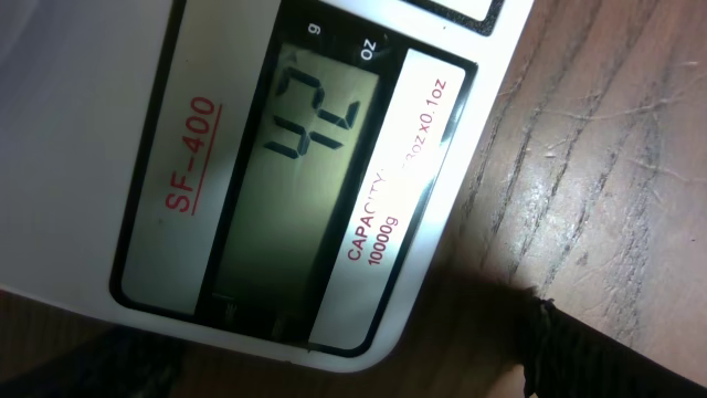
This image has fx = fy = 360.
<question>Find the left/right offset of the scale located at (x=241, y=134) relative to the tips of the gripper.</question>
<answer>Left by 2.1 centimetres</answer>
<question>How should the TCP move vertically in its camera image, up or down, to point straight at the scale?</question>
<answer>Up</answer>
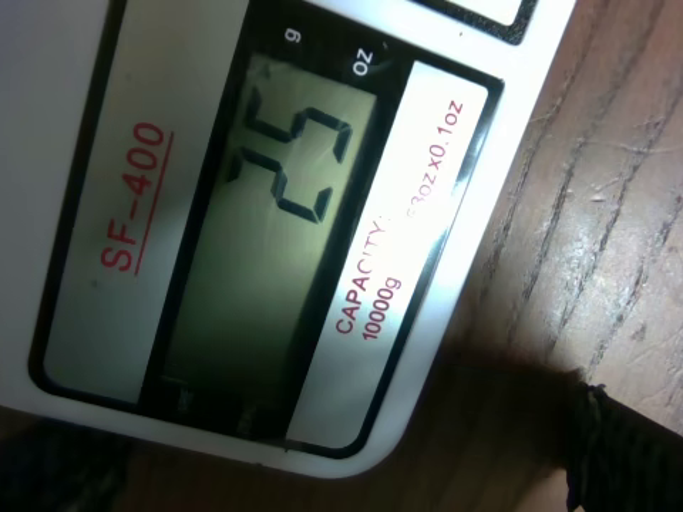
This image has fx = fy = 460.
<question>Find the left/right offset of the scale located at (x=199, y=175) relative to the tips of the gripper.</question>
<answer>Left by 2.2 centimetres</answer>
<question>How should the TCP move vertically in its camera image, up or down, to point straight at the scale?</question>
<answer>Up</answer>
